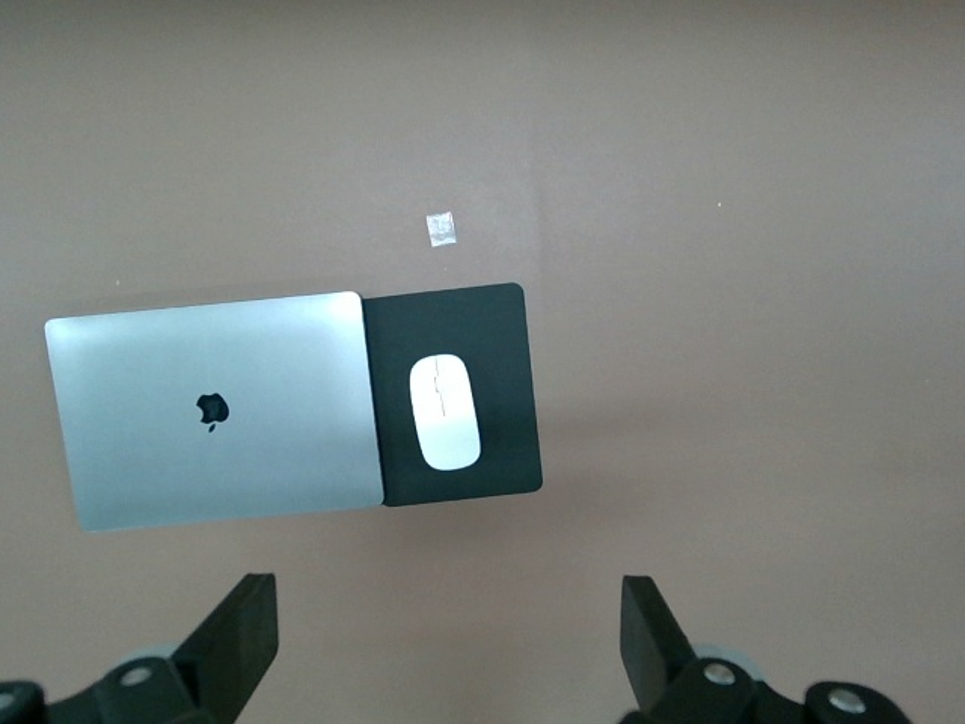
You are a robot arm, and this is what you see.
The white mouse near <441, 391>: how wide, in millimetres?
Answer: 57 mm.
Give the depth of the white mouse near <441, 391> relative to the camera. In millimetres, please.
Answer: 561 mm.
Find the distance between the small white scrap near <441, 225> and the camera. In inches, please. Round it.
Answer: 22 in.
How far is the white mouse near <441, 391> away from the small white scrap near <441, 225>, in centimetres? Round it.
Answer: 16 cm.
